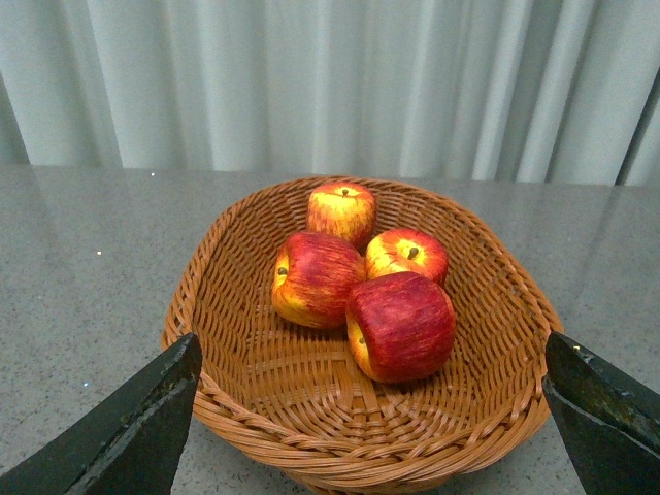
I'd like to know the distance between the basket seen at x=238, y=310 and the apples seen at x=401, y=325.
0.139 metres
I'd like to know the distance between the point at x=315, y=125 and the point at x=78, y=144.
0.395 metres
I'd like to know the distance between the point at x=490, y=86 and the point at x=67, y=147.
0.674 metres
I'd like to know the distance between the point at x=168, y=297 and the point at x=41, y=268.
0.149 metres
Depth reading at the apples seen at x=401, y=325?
0.235 metres
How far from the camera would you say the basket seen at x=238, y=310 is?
0.319 metres
